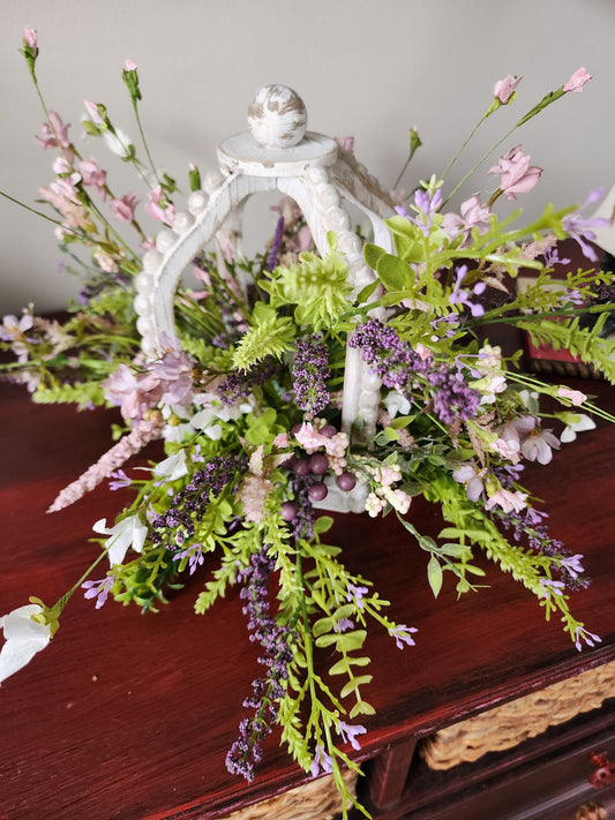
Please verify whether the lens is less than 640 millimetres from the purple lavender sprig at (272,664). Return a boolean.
true

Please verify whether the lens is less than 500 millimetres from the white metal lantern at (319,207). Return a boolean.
true

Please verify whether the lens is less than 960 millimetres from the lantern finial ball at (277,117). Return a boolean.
true

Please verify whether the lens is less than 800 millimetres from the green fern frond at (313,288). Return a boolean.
true

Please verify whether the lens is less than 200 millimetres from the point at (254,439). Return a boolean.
false

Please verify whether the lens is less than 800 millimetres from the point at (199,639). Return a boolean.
true

